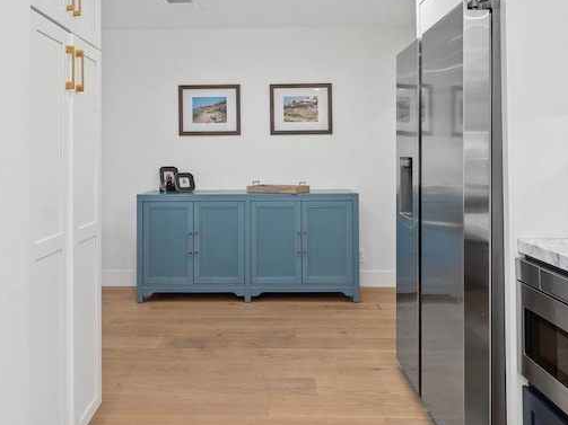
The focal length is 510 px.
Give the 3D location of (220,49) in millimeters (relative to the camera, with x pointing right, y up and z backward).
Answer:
(-594, 1535, -4732)

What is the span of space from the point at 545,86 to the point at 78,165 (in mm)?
1600

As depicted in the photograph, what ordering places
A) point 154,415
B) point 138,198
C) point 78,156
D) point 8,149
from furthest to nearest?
point 138,198, point 154,415, point 78,156, point 8,149

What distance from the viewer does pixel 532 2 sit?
5.20 feet

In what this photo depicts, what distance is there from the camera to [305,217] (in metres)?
4.32

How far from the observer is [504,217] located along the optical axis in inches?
64.2

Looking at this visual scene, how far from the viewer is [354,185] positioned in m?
4.76

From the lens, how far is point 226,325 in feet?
12.0

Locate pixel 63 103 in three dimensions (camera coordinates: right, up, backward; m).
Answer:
(-0.76, 0.38, -1.72)

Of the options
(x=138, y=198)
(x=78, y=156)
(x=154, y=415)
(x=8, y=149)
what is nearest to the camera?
(x=8, y=149)

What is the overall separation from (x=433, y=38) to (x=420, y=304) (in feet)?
3.71

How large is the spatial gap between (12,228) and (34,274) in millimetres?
209

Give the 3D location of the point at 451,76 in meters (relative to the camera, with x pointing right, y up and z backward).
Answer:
(0.60, 0.49, -1.86)

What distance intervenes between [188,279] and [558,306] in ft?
11.0

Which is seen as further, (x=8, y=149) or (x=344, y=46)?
(x=344, y=46)

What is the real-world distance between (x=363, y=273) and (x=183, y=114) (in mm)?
2258

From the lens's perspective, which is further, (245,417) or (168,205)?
(168,205)

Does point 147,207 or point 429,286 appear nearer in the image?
point 429,286

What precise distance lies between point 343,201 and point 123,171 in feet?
6.88

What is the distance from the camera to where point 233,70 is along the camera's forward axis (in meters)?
4.75

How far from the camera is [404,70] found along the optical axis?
8.23ft

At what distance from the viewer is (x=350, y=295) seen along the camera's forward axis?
438 centimetres

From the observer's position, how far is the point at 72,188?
1790mm
